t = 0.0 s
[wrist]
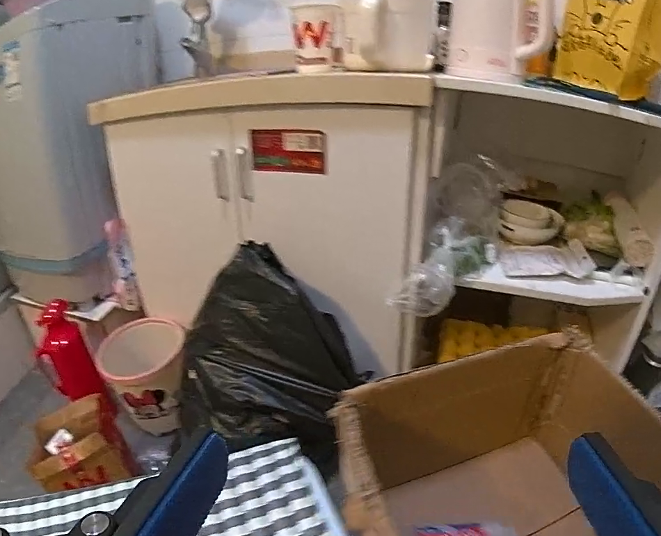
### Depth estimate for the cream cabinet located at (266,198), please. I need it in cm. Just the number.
79.8

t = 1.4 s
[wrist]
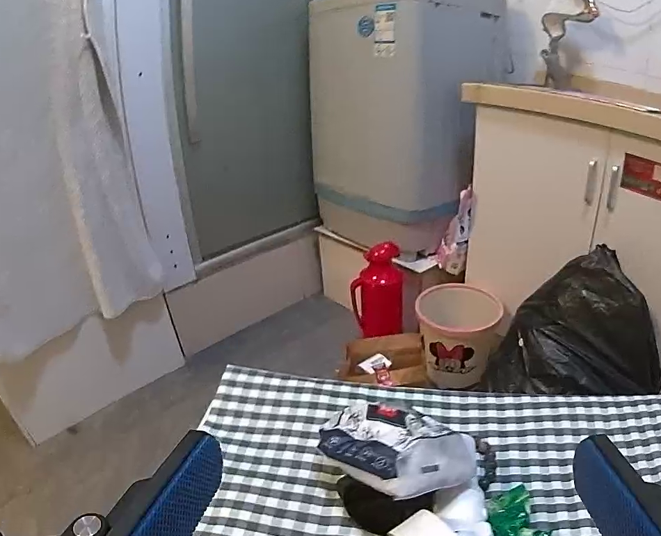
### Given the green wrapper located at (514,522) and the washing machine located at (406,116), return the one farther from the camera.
washing machine

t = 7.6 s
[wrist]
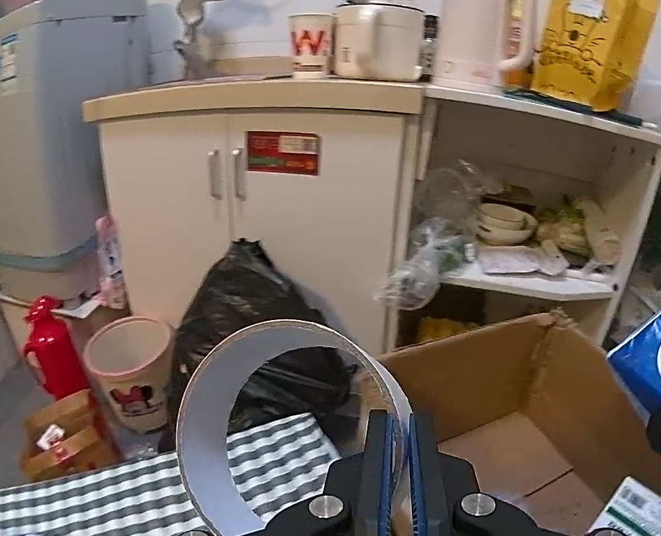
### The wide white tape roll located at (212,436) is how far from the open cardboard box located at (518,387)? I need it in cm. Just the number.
39.2

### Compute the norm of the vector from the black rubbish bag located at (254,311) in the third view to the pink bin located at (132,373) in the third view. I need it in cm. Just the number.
36.0

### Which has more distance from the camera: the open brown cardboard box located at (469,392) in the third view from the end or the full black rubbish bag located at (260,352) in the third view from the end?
full black rubbish bag

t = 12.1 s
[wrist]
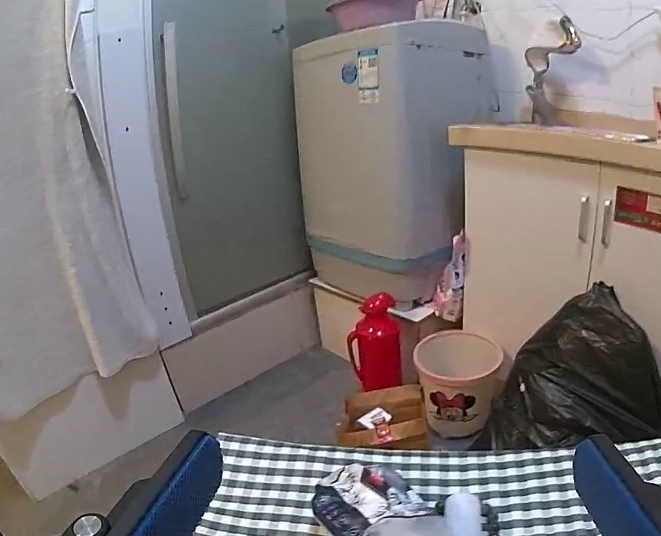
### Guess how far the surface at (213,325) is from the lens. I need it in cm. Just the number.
133.4

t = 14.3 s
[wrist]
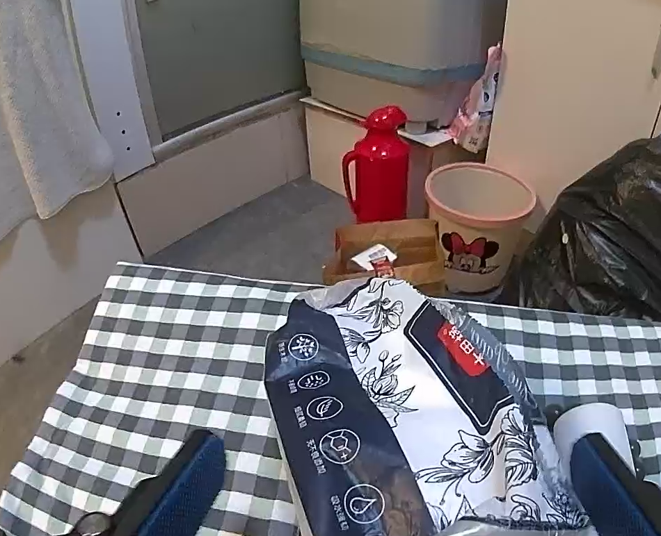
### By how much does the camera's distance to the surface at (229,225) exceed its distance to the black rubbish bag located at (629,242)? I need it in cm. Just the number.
65.1

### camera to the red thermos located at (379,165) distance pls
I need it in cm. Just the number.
87.7

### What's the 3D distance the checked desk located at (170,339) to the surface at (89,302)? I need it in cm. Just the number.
100.3

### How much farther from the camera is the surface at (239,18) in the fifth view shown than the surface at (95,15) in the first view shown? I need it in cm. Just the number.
16.7

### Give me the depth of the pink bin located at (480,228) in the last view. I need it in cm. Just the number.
79.5

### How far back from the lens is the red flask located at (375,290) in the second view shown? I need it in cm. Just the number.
114.2

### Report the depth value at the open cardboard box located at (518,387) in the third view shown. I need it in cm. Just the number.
43.6

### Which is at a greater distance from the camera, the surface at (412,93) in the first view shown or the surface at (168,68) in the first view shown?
surface at (168,68) in the first view shown

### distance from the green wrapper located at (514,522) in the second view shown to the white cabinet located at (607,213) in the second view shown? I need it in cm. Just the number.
77.0

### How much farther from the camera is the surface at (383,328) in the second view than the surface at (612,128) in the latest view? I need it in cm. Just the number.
54.6

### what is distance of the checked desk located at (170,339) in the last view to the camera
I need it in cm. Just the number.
22.4

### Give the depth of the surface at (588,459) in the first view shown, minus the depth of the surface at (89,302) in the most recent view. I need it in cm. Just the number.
-95.9

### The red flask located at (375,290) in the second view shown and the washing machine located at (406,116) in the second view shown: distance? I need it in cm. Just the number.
46.7

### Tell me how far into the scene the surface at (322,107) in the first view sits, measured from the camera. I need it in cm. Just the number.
68.0

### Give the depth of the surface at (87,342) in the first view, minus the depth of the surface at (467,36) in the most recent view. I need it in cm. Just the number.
19.8

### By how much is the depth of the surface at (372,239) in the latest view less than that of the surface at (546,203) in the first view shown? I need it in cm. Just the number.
18.6

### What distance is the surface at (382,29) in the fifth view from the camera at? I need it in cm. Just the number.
84.5

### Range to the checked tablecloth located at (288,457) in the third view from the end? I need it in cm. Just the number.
36.3

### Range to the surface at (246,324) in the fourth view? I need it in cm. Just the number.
141.4

